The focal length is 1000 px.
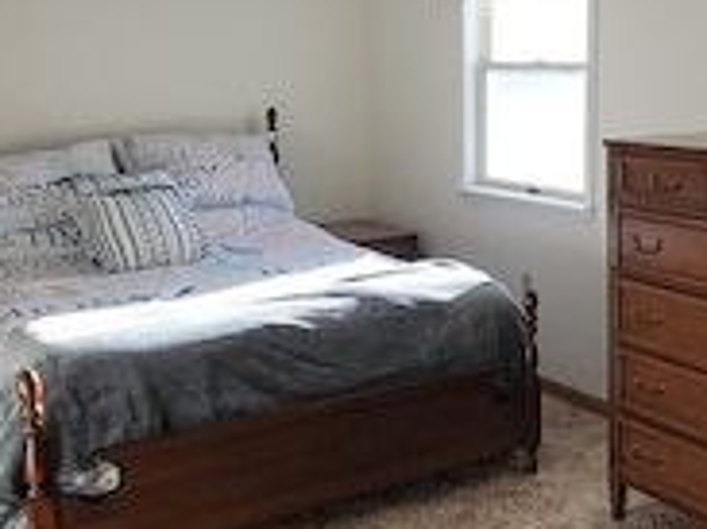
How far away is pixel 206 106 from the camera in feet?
15.2

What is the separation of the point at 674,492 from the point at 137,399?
135 centimetres

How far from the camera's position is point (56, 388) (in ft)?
8.25

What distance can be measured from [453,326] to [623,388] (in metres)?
0.54

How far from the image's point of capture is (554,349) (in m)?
3.93

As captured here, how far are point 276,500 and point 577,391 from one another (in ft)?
4.80

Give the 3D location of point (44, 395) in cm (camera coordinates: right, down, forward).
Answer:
(-65, 29, 251)

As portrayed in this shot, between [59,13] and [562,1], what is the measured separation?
1982 mm

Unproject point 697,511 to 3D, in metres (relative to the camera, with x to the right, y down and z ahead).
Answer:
(0.89, 0.64, 2.47)

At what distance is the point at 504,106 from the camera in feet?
13.4

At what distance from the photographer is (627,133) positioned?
133 inches

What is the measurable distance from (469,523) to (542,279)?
4.32 ft

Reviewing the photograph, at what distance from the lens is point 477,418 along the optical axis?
304 cm

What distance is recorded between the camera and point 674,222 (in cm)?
239

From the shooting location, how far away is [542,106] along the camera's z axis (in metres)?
3.88

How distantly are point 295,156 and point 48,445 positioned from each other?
8.25ft

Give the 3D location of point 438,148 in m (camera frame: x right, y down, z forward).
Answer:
(0.40, -0.51, 4.43)

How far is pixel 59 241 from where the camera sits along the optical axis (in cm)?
388
